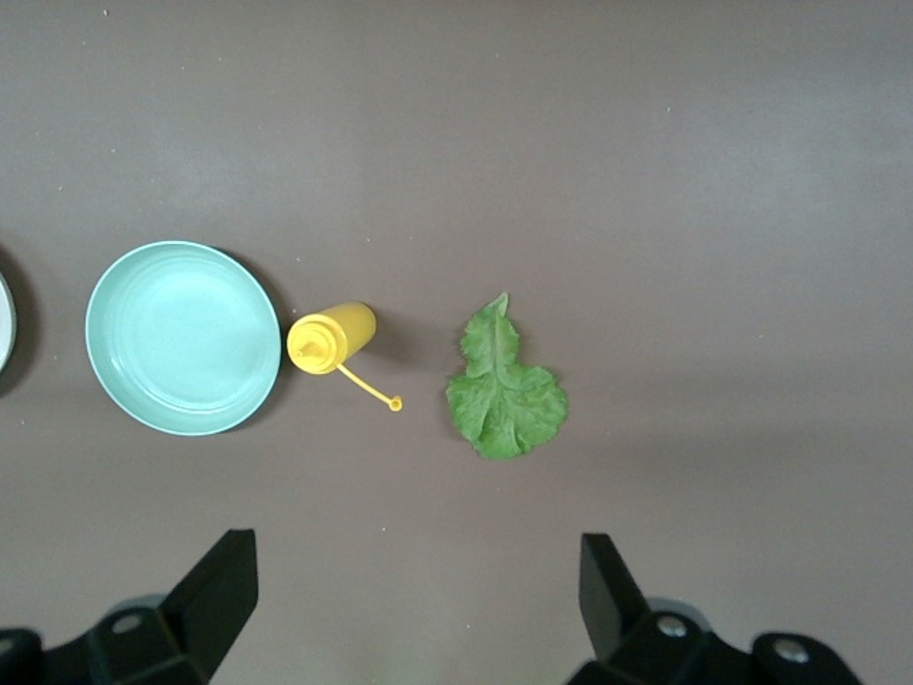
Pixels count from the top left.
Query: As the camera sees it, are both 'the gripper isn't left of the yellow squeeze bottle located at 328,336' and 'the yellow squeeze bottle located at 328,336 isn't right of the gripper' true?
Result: yes
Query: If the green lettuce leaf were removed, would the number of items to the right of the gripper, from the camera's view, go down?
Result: yes
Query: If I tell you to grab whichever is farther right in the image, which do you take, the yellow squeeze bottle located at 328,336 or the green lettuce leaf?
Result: the green lettuce leaf
